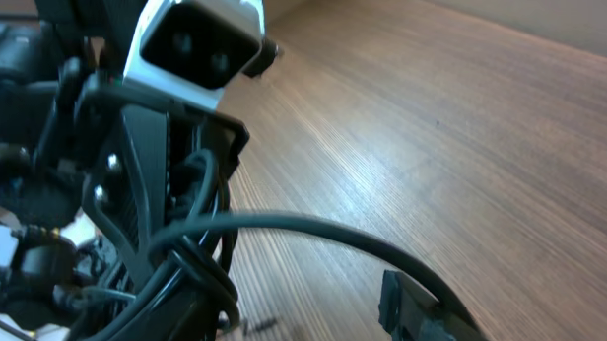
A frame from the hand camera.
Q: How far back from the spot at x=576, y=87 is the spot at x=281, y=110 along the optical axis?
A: 18.0 centimetres.
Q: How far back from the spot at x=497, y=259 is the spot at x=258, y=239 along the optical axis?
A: 11.4 centimetres.
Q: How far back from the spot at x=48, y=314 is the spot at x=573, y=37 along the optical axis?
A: 11.9 centimetres.
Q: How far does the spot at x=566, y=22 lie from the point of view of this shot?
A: 46.3 centimetres.
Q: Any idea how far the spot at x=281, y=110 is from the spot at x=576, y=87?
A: 44.5 centimetres.
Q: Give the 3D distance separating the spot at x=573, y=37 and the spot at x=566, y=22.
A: 2.6 centimetres.
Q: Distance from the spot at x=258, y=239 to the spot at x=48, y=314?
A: 24.3 centimetres.
